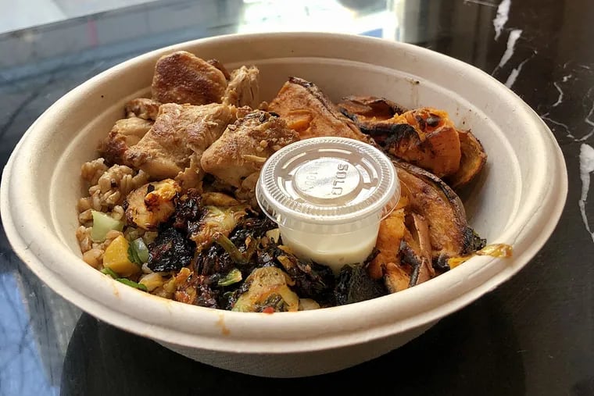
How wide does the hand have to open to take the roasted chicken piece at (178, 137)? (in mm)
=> Approximately 33 millimeters.
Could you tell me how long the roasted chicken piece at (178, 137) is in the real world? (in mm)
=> Around 57 millimeters, longest side.
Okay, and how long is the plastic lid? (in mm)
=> I make the plastic lid about 64 millimeters.
